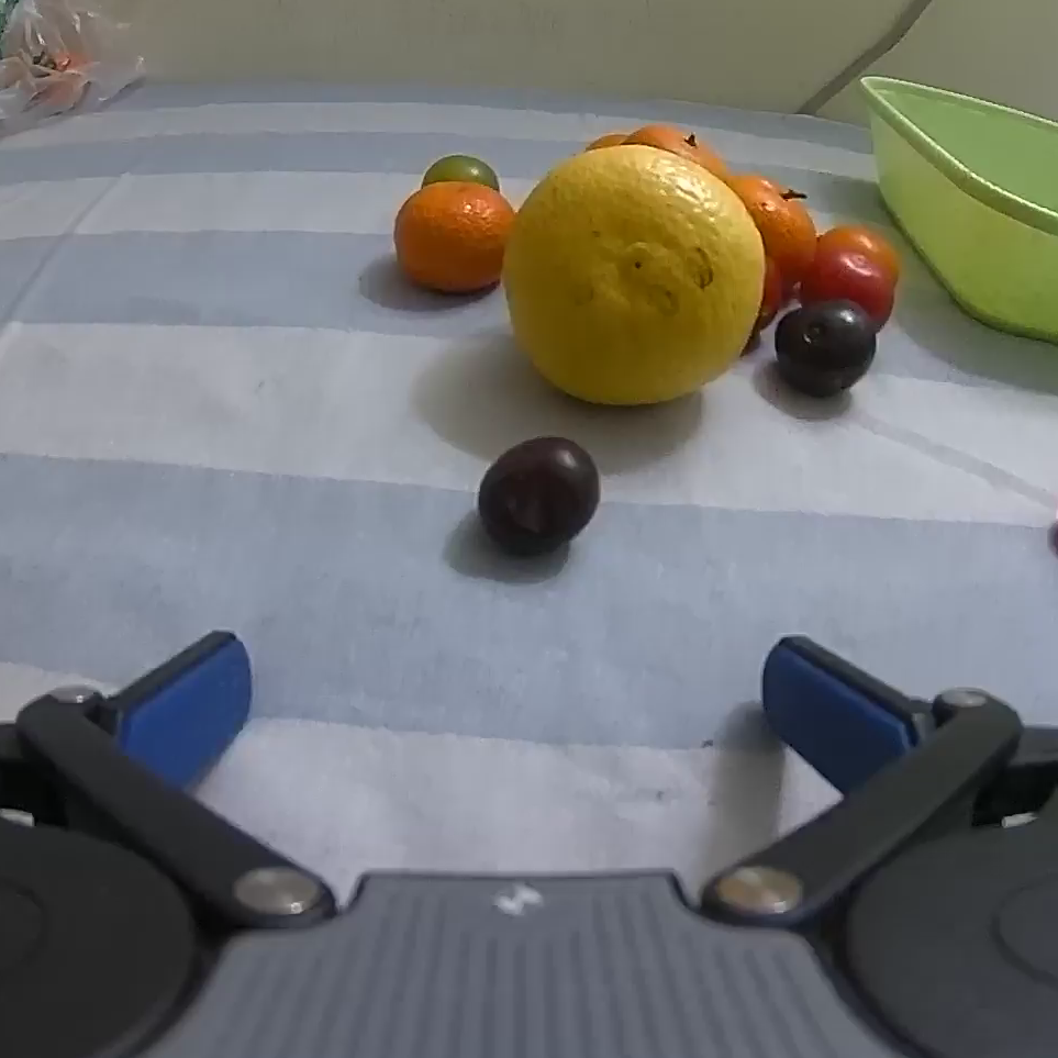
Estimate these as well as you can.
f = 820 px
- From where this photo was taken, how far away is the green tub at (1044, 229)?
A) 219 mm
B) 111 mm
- A
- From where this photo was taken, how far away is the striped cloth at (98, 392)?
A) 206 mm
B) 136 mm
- A
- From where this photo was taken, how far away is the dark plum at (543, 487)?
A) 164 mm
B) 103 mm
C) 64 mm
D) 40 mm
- A
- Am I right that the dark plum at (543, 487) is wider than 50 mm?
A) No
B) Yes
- A
